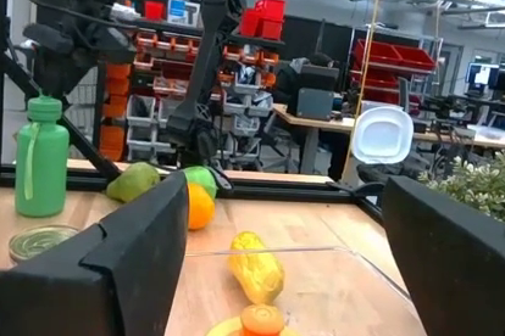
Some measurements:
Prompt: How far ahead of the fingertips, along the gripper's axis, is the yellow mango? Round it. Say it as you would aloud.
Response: Twenty-nine centimetres

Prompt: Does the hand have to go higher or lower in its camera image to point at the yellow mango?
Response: Down

